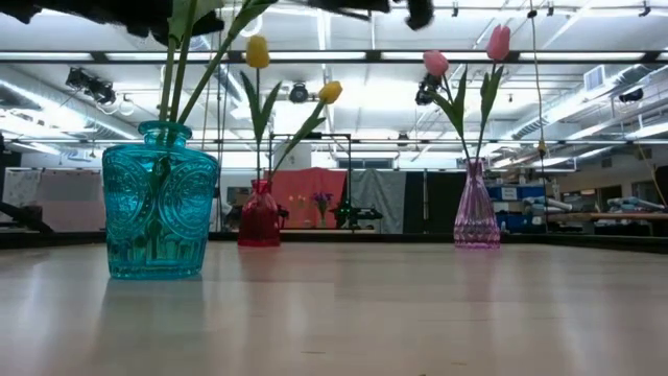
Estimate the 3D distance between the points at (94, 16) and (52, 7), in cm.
4.5
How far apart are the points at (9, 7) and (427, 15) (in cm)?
43.1
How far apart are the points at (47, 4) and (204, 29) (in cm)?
15.6
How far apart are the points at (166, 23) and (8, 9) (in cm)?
16.2
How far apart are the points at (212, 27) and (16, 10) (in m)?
0.196
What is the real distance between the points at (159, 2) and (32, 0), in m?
0.137
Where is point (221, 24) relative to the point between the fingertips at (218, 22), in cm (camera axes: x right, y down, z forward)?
-0.2, -0.6, 1.7
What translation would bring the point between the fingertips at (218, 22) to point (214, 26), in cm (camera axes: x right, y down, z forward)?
-1.1, -0.3, 1.7
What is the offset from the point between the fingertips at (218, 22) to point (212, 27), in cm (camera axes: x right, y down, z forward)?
-1.3, -0.2, 1.7
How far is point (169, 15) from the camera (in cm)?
35.3
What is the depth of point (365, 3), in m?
0.320
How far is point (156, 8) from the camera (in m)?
0.353
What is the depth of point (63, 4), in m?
0.358
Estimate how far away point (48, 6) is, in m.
0.366
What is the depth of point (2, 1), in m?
0.344
